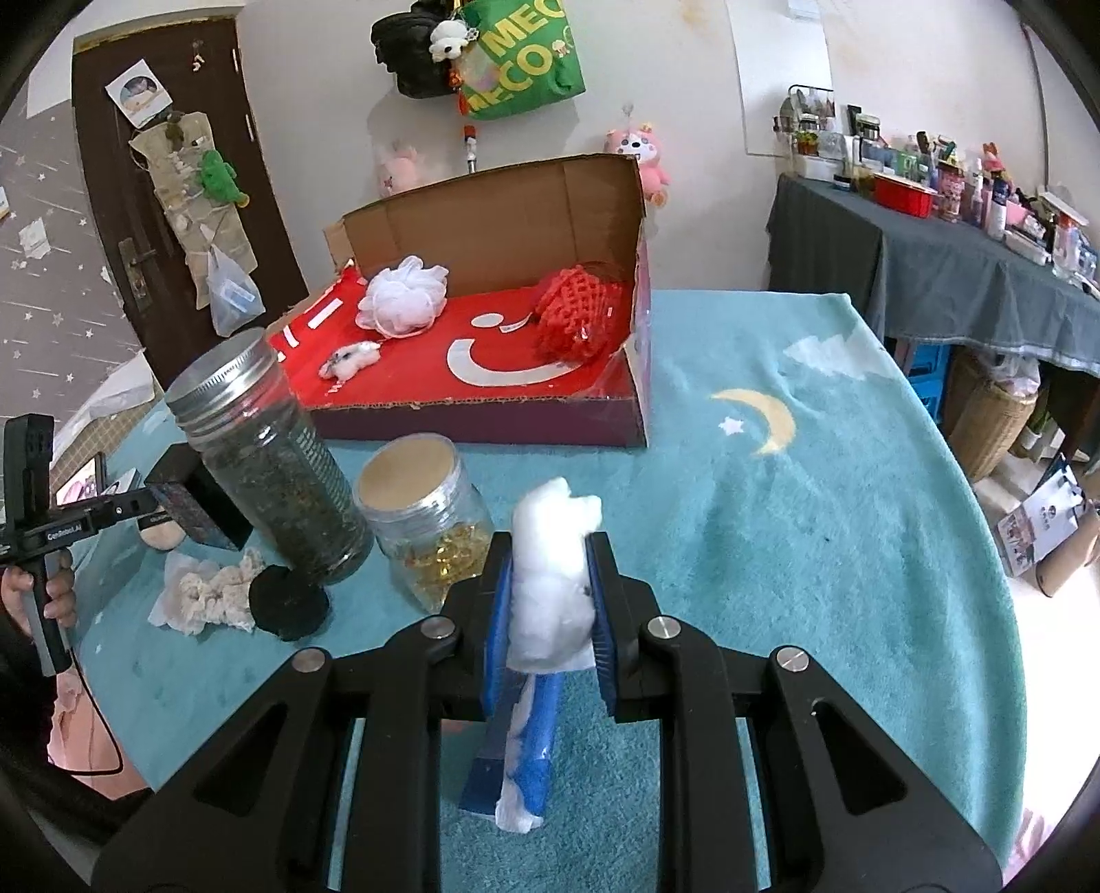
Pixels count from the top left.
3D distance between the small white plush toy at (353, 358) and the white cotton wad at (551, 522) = 33.3 cm
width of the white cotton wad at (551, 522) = 1.9 cm
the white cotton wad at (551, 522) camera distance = 10.7 cm
